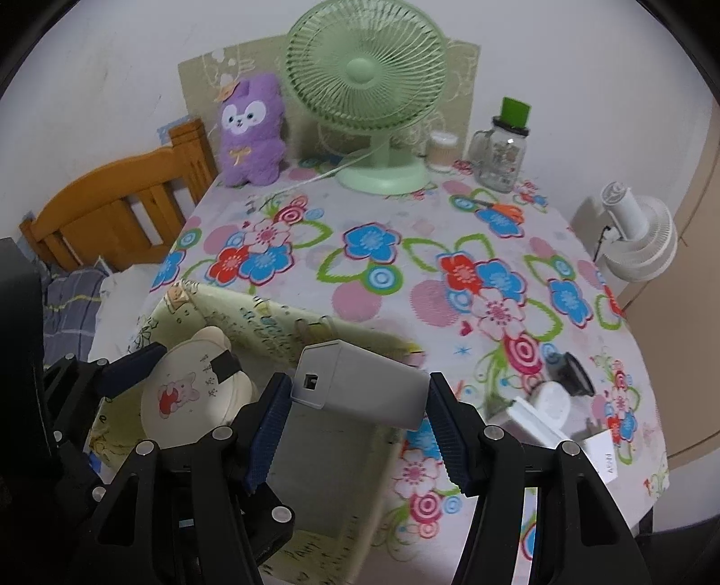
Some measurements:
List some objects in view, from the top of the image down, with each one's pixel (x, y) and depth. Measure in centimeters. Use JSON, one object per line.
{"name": "white round lid", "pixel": [444, 139], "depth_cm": 44.2}
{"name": "purple plush toy", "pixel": [252, 149], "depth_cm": 41.0}
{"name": "glass jar mug", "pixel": [497, 154], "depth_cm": 40.4}
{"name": "small white box", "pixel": [340, 376], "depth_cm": 9.5}
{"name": "white round lid", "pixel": [550, 398], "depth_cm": 20.9}
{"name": "white round lid", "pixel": [183, 400], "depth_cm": 12.3}

